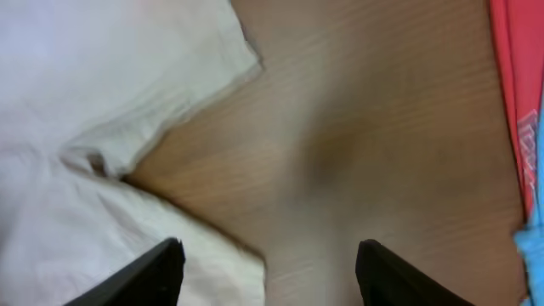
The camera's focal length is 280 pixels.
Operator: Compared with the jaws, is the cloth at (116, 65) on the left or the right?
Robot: Left.
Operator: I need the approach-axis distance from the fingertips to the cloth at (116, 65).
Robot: 288 millimeters.
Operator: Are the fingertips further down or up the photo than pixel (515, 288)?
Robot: Up.
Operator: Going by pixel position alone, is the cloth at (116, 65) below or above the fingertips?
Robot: Above.
